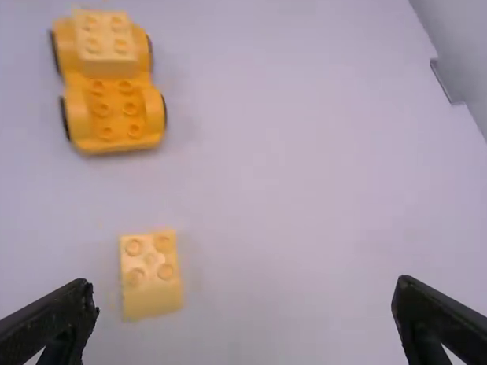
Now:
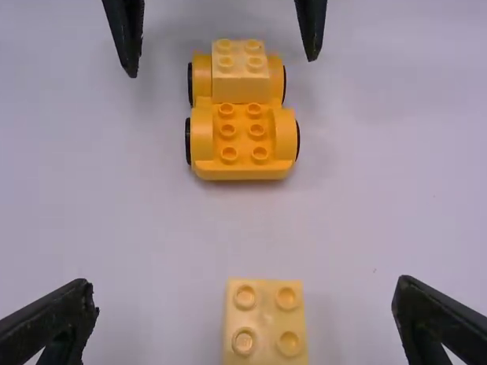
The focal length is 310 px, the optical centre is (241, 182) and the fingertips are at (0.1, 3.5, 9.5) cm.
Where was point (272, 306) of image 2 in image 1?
[153, 250]
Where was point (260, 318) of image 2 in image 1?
[145, 259]
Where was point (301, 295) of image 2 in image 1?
[174, 239]
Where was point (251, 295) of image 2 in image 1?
[137, 245]
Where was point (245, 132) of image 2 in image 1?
[118, 111]
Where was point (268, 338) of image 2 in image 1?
[152, 271]
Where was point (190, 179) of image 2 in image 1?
[71, 152]
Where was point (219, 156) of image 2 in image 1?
[97, 135]
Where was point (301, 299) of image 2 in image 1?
[174, 242]
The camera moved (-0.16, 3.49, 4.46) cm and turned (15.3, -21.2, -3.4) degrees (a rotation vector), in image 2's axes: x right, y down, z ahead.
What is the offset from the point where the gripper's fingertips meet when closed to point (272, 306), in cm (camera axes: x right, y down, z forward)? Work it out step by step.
Match in image 1: (153, 250)
Lens distortion: small
With the camera's turn undone = (153, 250) rotated by (-15.3, 21.2, 3.4) degrees = (261, 338)
Shift in y = 338 - 306 = 32 px
Pixels from centre = 338 - 182 = 156 px
Depth = (focal length * move down - pixels from centre * move ahead) / shift = (310 * 3.49 - 156 * 4.46) / 32 = (1081.9 - 695.76) / 32 = 386.14 / 32 = 12.1 cm
Right of the camera = (x - centre x) * depth / focal length = (272 - 241) * 12.1 / 310 = 1.2 cm
Down from the camera = (y - centre y) * depth / focal length = (306 - 182) * 12.1 / 310 = 4.8 cm
From the fingertips = (right, down, depth) - fingertips = (1.2, 4.8, 12.1) - (0.1, 3.5, 9.5) = (1.1, 1.3, 2.6) cm
Is that point where the fingertips would close? no
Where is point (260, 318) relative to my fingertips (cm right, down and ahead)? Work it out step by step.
Match in image 1: (145, 259)
Lens distortion: small
With the camera's turn undone = (145, 259) rotated by (-15.3, 21.2, 3.4) degrees = (252, 347)
Shift in y = 347 - 318 = 29 px
Pixels from centre = 347 - 182 = 165 px
Depth = (focal length * move down - pixels from centre * move ahead) / shift = (310 * 3.49 - 165 * 4.46) / 29 = (1081.9 - 735.9) / 29 = 346 / 29 = 11.9 cm
Right of the camera = (x - centre x) * depth / focal length = (260 - 241) * 11.9 / 310 = 0.7 cm
Down from the camera = (y - centre y) * depth / focal length = (318 - 182) * 11.9 / 310 = 5.2 cm
From the fingertips = (right, down, depth) - fingertips = (0.7, 5.2, 11.9) - (0.1, 3.5, 9.5) = (0.6, 1.7, 2.4) cm
Is that point where the fingertips would close? no
